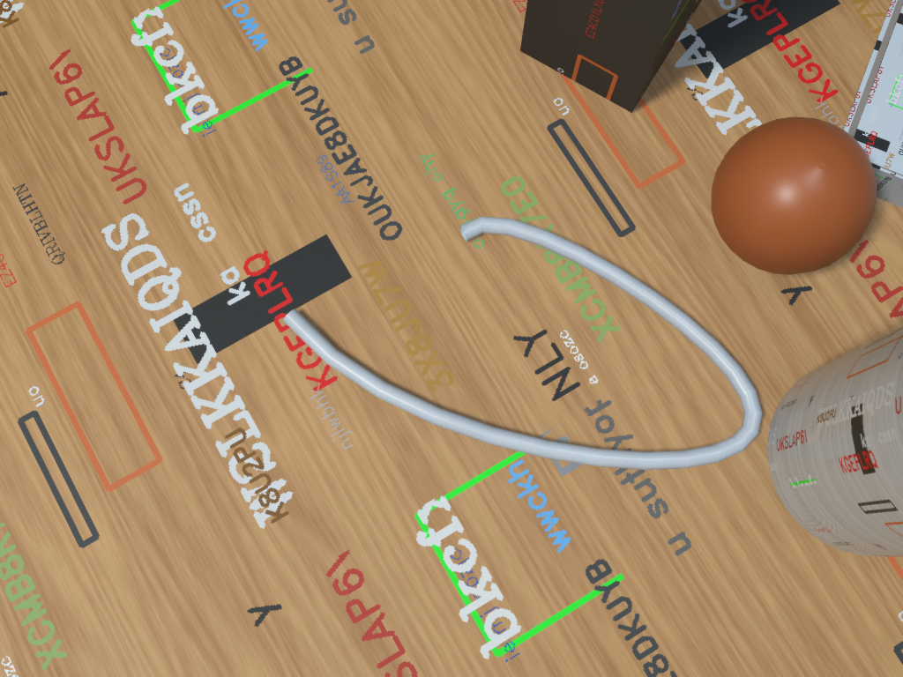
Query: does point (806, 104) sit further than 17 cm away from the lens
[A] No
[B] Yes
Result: [B]
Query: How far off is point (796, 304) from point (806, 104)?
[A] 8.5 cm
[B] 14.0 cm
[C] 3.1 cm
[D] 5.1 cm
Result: [A]
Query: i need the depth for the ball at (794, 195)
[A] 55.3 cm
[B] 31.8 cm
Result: [B]
